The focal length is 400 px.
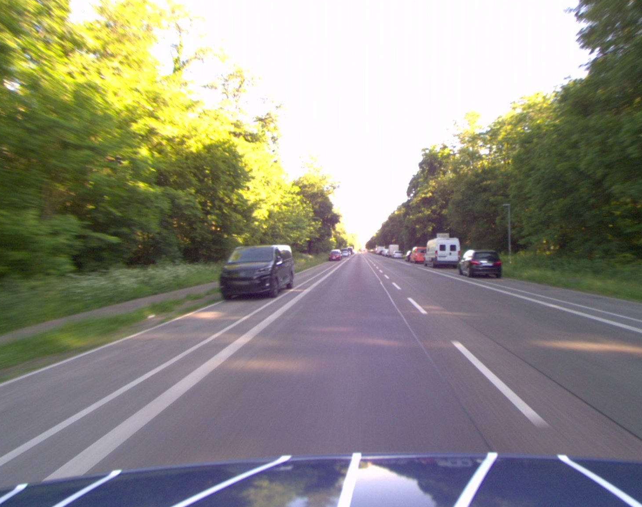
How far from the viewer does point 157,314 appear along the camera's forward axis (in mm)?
12424

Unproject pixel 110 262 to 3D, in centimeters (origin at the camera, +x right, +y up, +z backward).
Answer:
(-907, -40, -1849)

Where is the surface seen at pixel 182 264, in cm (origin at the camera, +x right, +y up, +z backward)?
(-819, -65, -2496)

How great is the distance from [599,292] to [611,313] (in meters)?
4.80

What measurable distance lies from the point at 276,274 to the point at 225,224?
51.1 ft

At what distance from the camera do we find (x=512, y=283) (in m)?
18.2

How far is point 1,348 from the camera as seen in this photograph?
30.7ft

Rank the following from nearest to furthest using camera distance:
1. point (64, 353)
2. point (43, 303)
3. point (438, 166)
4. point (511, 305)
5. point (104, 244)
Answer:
point (64, 353) < point (511, 305) < point (43, 303) < point (104, 244) < point (438, 166)

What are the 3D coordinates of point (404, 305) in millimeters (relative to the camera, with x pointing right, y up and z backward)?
(2446, -1508, -11393)

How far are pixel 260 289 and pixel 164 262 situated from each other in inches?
488

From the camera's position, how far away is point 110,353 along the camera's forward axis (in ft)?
25.7

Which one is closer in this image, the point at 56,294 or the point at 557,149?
the point at 56,294

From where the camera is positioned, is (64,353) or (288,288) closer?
(64,353)

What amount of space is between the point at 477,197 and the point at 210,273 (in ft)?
93.7

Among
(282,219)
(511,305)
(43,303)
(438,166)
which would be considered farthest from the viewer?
(438,166)

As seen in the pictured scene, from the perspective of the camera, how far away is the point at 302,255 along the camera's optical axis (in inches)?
2661

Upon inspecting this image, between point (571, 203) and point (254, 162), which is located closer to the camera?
point (571, 203)

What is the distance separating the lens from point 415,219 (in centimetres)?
6847

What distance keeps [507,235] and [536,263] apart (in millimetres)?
12325

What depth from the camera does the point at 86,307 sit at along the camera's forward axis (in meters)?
13.4

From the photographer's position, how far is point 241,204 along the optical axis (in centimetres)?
2670

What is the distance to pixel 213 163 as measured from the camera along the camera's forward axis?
2828cm

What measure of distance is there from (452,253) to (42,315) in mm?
27062
